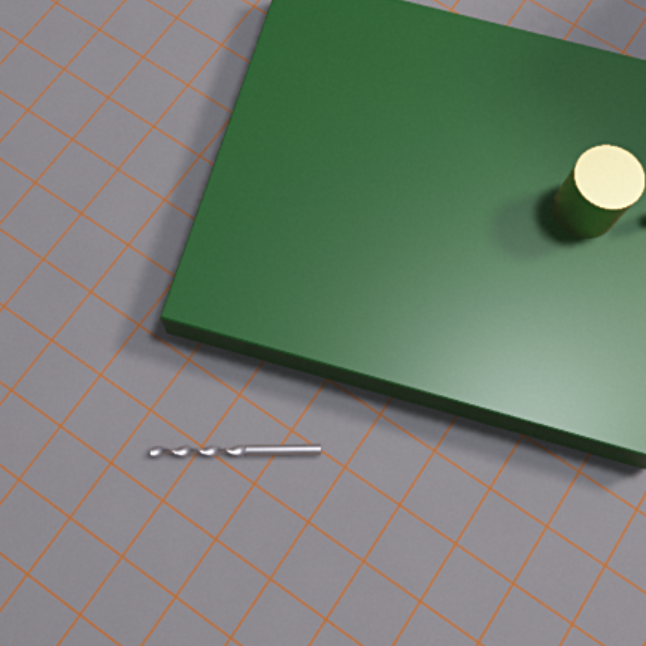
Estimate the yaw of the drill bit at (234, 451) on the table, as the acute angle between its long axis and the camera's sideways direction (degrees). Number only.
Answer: 1
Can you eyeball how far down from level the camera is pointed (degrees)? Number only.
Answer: 73
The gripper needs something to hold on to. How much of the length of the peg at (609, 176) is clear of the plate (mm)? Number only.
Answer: 23
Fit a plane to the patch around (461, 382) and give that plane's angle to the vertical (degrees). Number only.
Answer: 90
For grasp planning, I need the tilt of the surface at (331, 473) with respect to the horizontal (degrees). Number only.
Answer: 0
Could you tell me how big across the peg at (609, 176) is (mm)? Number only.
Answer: 21
